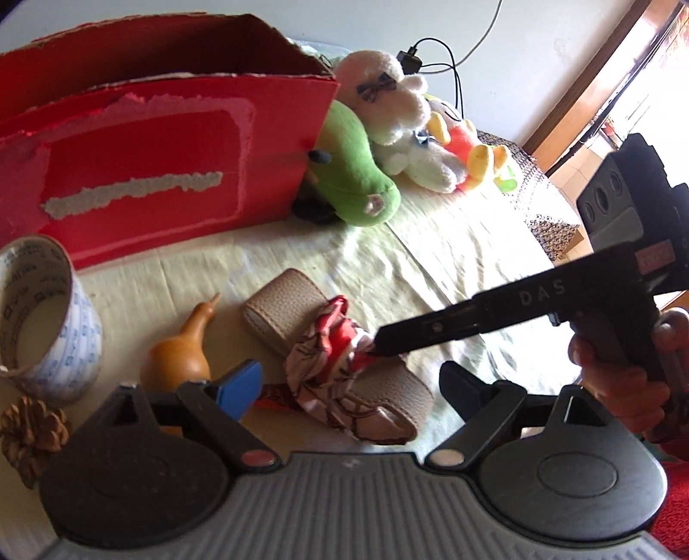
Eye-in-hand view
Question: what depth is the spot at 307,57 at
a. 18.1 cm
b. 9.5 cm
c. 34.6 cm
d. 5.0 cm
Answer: a.

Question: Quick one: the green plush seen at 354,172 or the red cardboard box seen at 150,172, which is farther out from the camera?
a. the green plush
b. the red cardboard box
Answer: a.

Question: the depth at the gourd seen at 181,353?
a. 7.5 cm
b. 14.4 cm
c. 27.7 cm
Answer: b.

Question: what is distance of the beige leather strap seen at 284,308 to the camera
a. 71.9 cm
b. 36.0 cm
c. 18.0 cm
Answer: c.

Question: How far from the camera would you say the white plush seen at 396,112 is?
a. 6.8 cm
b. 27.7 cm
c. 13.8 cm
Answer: b.

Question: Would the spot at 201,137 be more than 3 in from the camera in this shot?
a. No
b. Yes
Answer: b.

